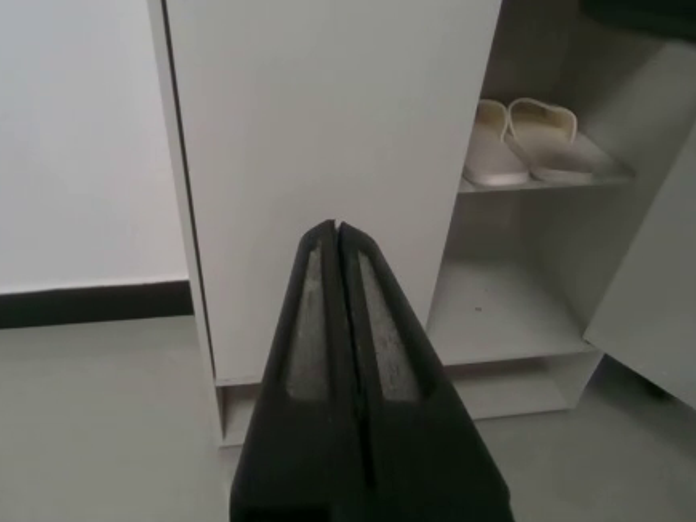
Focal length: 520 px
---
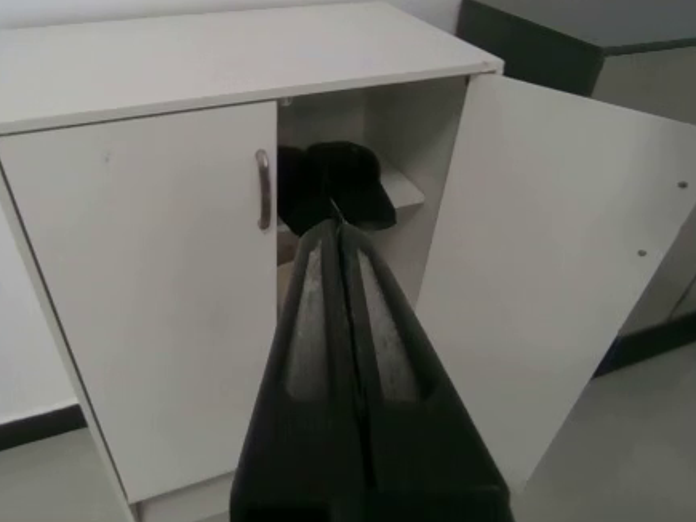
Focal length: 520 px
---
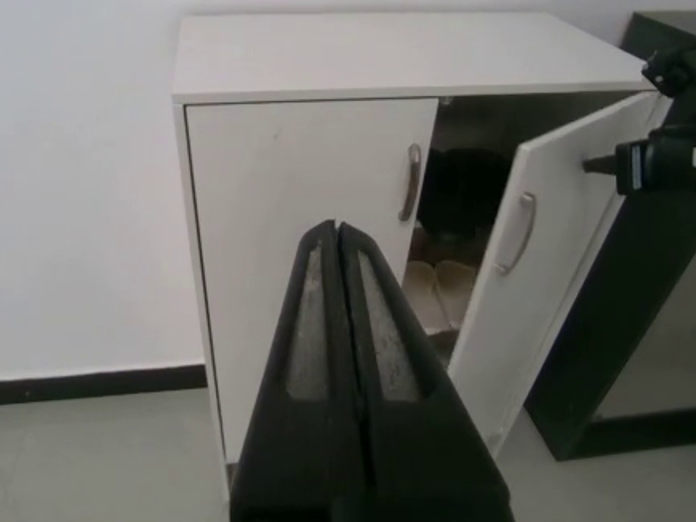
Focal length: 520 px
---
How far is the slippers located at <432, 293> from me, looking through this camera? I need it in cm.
83.6
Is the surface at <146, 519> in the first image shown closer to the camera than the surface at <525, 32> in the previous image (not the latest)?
Yes.
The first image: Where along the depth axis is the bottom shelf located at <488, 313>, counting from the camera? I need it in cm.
68.6
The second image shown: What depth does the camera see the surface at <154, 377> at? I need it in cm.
56.8
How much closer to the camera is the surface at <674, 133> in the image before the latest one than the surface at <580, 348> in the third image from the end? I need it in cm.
19.3
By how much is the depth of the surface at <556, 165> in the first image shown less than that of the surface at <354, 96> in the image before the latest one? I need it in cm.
22.4
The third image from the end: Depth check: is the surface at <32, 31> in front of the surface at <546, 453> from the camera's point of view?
Yes.
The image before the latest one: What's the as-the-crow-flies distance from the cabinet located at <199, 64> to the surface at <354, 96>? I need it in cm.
35.1
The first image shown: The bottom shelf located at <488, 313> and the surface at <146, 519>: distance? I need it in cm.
47.5
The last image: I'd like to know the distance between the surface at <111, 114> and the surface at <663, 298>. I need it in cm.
77.5
